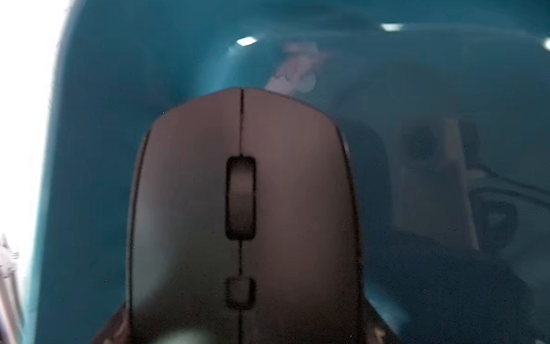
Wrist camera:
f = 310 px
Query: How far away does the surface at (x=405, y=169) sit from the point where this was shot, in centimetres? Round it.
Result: 11 cm
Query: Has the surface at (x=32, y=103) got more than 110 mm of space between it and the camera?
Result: Yep
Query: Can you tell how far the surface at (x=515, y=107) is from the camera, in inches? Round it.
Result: 4 in
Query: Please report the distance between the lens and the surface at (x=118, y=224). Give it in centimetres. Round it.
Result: 12 cm
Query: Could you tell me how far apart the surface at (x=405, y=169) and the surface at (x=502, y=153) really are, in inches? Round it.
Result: 1 in
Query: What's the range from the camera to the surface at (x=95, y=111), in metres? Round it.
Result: 0.10 m
